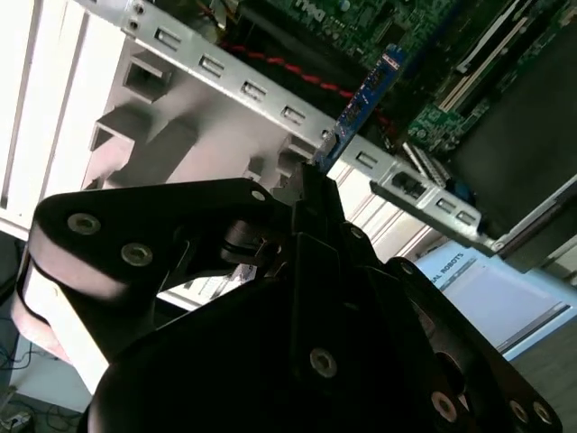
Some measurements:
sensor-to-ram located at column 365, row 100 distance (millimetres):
152
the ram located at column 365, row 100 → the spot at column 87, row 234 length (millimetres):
121
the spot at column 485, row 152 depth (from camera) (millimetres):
302
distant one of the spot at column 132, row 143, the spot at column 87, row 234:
spot at column 132, row 143
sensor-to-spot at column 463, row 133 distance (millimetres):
333
